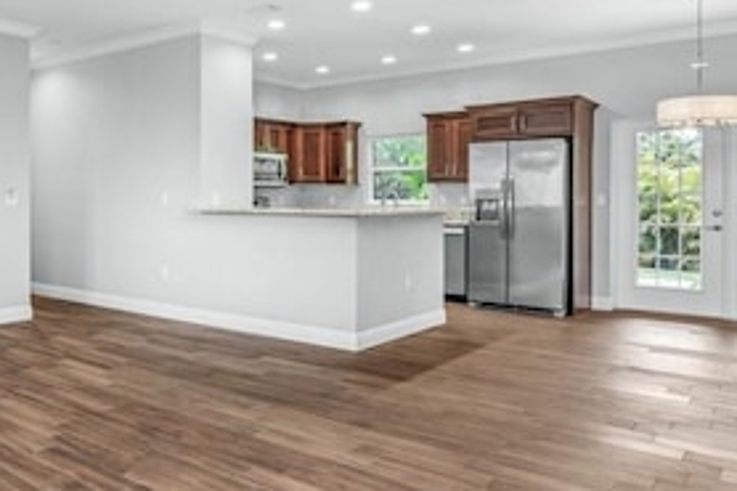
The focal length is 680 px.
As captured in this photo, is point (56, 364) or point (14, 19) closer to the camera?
point (56, 364)

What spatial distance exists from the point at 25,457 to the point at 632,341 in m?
5.20

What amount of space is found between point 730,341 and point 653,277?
145 cm

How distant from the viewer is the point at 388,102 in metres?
9.72

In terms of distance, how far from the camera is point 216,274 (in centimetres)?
632

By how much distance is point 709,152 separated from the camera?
788 centimetres

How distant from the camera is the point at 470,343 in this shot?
623cm

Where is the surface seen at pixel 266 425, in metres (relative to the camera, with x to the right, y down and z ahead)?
(-0.59, 0.96, 3.75)

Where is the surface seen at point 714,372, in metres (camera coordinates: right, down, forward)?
(2.25, 0.84, 5.65)

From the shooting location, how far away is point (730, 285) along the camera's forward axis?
7.93 m

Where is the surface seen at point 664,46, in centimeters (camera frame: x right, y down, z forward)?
(289, -212, 802)

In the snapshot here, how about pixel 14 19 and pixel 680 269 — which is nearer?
pixel 14 19

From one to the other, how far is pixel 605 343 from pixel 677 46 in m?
3.43

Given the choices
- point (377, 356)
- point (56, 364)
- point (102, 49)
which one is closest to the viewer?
point (56, 364)

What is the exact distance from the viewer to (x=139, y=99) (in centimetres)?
667

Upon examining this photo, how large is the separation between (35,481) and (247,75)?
16.6 ft

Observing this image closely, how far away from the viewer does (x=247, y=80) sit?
699 centimetres

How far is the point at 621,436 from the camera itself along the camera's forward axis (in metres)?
4.07

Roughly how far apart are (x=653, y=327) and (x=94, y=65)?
613 cm

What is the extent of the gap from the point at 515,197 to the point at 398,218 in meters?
2.40

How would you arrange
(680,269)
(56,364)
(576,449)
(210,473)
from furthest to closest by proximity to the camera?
1. (680,269)
2. (56,364)
3. (576,449)
4. (210,473)

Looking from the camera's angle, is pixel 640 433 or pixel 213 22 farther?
pixel 213 22

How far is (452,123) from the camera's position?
29.7 feet
